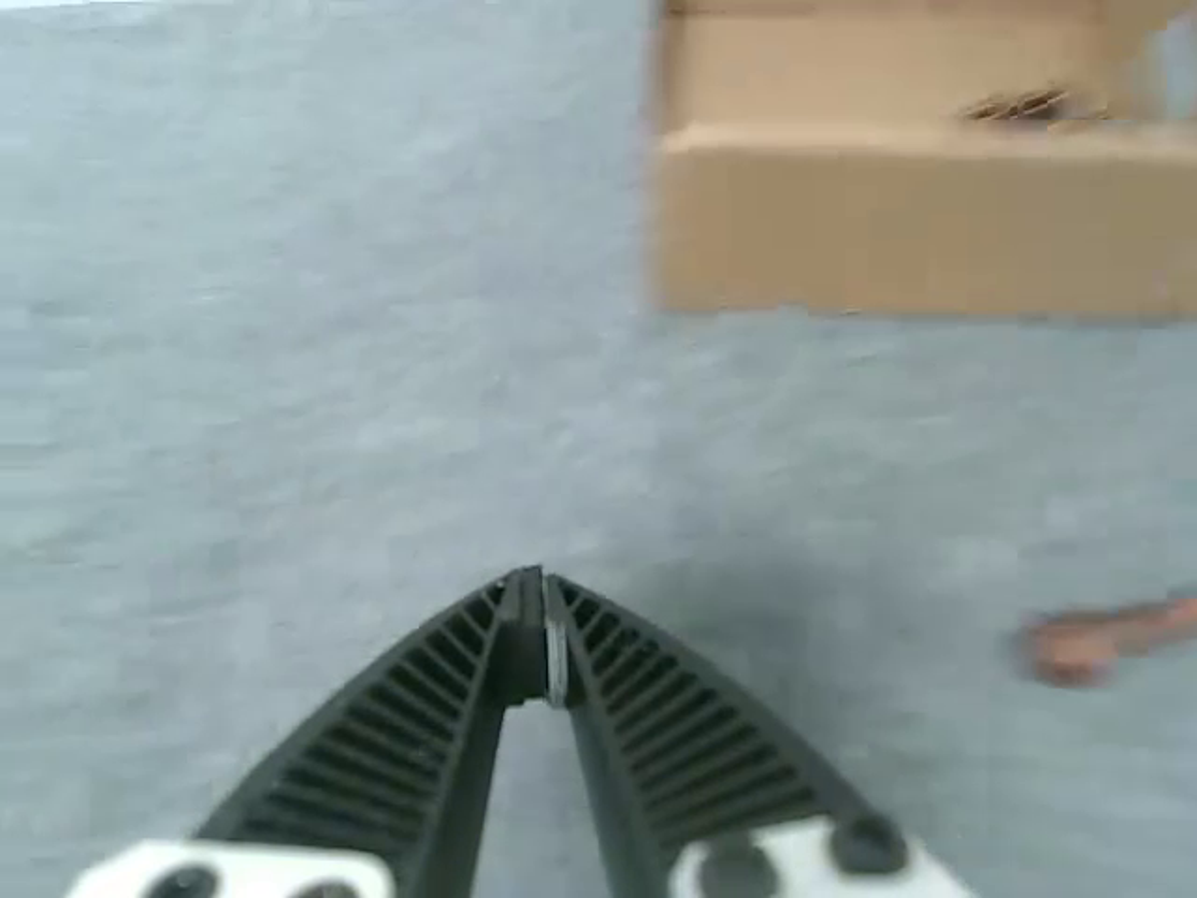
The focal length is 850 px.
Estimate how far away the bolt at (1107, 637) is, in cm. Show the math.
Real size ≈ 1.5 cm
Opposite edges: (1103, 609), (1113, 672)
Size in the image = sqrt((1113 - 1103)^2 + (672 - 609)^2) = 64 px
Depth = focal length * real size / size in the image = 850 * 1.5 / 64 = 19.9 cm
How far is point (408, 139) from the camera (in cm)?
24.2
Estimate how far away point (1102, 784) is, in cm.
19.8
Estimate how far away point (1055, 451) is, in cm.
22.7
